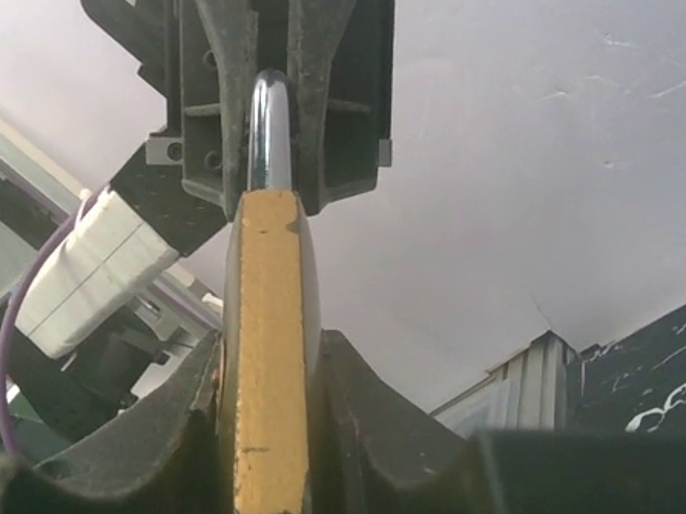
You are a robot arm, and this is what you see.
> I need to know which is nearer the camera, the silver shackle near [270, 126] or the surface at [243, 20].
the silver shackle near [270, 126]
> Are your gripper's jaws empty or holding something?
Holding something
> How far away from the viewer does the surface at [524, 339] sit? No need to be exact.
77 centimetres
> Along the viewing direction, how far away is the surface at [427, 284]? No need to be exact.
76 centimetres
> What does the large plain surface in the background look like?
Smooth, pale grey, lightly scuffed
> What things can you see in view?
A brass-edged padlock, dark gripper parts, a white block-shaped part, a purple cable
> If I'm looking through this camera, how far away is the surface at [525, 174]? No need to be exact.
66 centimetres
